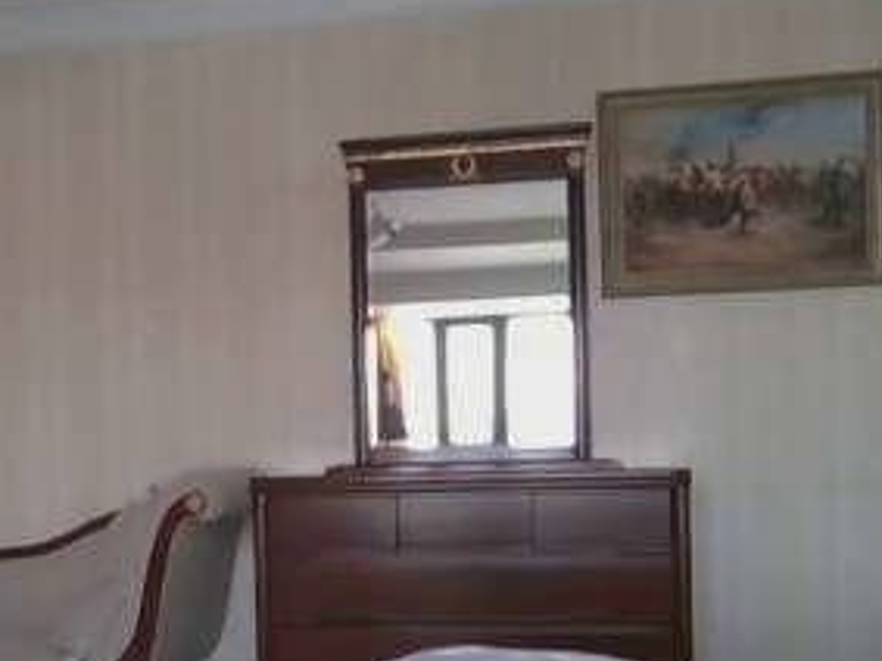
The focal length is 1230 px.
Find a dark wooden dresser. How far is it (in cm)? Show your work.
Location: (384, 565)
Endpoints: (256, 578), (686, 562)
Size in pixels = sqrt((686 - 256)^2 + (578 - 562)^2) = 430 px
Physical size ≈ 108.7 cm
Depth = focal length * physical size / size in pixels = 1230 * 108.7 / 430 = 310.9 cm
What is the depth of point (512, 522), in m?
3.11
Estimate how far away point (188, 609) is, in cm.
323.6
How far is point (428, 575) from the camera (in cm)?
315.2
